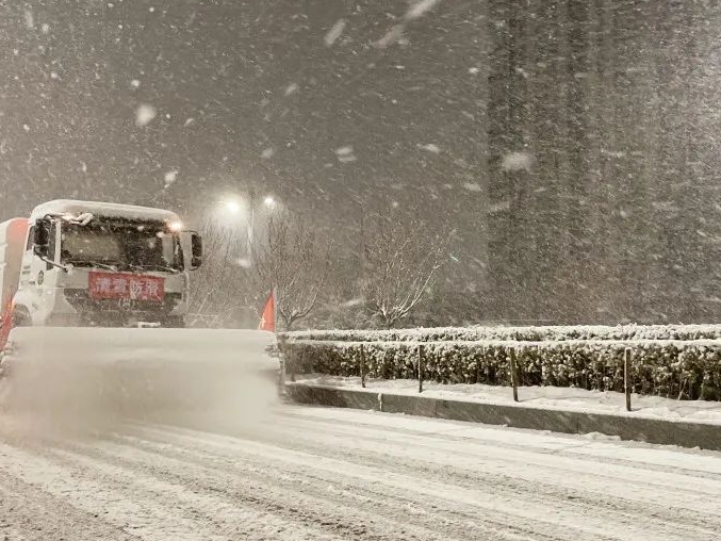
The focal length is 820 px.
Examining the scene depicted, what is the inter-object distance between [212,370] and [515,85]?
6418 centimetres

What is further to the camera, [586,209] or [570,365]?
[586,209]

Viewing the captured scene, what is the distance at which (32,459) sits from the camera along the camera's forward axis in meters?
7.81

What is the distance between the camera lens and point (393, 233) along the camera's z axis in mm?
34577

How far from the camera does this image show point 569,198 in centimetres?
6520

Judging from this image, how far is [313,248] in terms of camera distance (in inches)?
1462

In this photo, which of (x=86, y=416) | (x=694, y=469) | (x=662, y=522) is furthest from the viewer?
(x=86, y=416)

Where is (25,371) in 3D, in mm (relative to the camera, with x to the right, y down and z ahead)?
(-4298, 1285, 10435)

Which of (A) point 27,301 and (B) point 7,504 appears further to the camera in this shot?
(A) point 27,301

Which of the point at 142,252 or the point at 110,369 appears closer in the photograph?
the point at 110,369

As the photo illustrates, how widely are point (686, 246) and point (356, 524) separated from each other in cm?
5026

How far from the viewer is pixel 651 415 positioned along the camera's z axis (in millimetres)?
9875

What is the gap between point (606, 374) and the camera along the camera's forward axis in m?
12.0

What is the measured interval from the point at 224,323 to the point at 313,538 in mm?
33588

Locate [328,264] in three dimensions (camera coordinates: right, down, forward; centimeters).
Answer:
(-152, -29, 3866)

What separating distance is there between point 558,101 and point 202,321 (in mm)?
45254

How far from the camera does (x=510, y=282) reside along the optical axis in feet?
214

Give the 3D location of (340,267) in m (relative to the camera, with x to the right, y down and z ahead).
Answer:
(-1.06, -0.16, 42.13)

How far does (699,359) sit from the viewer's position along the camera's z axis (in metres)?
10.7

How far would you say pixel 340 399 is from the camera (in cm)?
1449

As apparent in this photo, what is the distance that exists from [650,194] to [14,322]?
52.5 meters

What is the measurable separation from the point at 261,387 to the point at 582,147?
57923mm

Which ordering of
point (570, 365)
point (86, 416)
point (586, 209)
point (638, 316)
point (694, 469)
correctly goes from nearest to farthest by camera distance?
point (694, 469)
point (86, 416)
point (570, 365)
point (638, 316)
point (586, 209)
